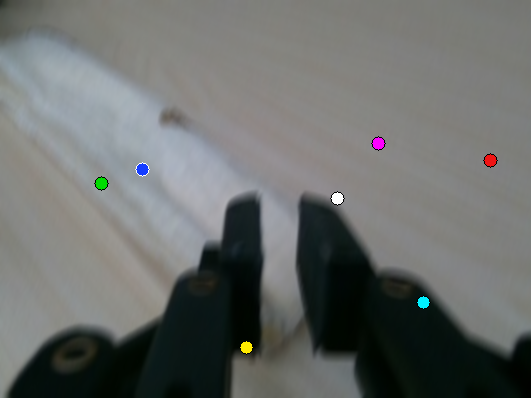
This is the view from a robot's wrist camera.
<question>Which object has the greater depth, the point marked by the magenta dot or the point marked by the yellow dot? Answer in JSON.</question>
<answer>{"estimate": "point marked by the magenta dot"}</answer>
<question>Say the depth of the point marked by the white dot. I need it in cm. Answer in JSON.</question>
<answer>{"estimate_cm": 19.4}</answer>
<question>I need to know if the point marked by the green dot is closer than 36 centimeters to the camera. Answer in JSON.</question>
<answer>{"estimate": true}</answer>
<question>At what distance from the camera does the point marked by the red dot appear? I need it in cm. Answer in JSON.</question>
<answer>{"estimate_cm": 21.0}</answer>
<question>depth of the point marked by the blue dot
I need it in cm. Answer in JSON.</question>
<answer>{"estimate_cm": 18.6}</answer>
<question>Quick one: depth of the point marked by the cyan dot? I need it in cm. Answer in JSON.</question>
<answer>{"estimate_cm": 6.4}</answer>
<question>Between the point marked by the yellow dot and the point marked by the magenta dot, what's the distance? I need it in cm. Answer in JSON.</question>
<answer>{"estimate_cm": 17.4}</answer>
